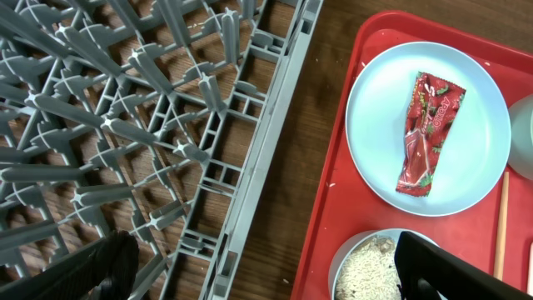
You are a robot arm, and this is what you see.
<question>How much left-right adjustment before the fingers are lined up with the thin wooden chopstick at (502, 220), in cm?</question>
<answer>26.2 centimeters to the right</answer>
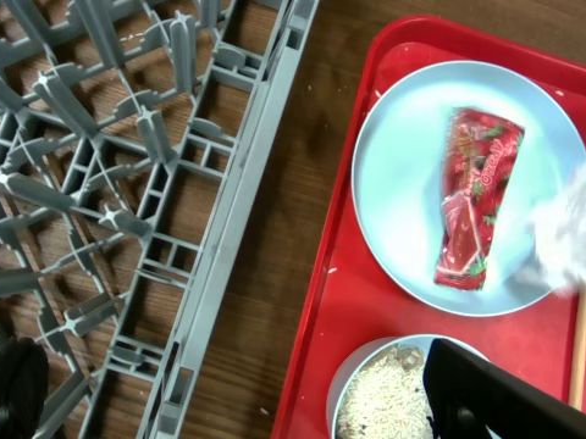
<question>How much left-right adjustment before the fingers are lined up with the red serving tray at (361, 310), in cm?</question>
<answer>9.2 centimeters to the right</answer>
